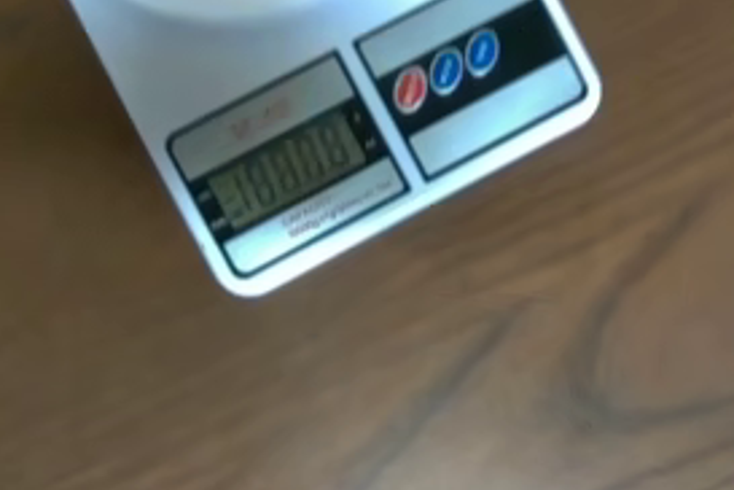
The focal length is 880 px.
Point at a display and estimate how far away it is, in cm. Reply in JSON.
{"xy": [313, 154], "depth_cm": 30.1}
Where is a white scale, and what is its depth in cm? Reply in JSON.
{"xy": [348, 74], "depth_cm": 30.2}
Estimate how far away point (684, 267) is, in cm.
31.9
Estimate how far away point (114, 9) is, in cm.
29.9
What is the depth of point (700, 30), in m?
0.33
